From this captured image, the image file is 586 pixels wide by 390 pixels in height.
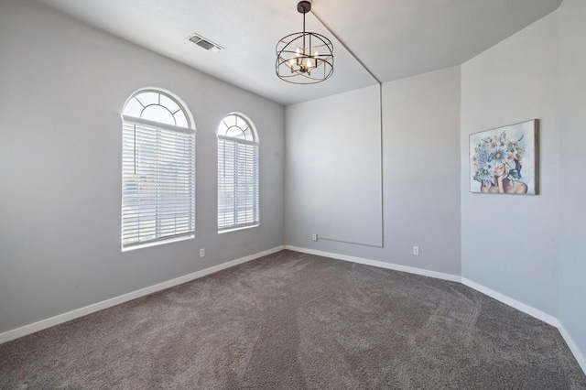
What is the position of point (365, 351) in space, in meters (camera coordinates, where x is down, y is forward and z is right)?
(1.26, 2.02, 0.59)

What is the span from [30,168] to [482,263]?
16.3 feet

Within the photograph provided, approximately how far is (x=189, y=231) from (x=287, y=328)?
2.02 m

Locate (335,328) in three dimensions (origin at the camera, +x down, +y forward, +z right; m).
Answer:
(1.26, 2.36, 0.40)

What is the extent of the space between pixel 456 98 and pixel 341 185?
2109 millimetres

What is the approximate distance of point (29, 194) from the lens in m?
2.26

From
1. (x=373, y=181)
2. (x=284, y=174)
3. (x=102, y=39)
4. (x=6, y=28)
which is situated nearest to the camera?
(x=6, y=28)

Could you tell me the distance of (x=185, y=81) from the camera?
3465 mm

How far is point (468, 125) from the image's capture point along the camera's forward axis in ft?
10.8

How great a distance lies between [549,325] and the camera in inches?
94.0

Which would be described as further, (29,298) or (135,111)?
(135,111)

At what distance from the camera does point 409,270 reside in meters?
3.86

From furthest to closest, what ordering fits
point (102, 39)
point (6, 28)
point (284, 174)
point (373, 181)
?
point (284, 174)
point (373, 181)
point (102, 39)
point (6, 28)

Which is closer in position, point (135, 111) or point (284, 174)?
point (135, 111)

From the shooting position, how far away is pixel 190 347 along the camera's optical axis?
81.9 inches

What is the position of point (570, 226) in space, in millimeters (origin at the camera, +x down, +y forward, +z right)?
(266, 2104, 2338)

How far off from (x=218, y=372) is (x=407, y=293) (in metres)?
2.37

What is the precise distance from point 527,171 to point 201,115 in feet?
13.3

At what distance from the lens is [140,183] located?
3.04 meters

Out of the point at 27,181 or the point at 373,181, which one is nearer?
the point at 27,181

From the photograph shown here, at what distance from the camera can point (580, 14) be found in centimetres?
199

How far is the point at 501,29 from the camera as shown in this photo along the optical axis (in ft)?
8.75

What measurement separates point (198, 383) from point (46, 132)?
259 cm
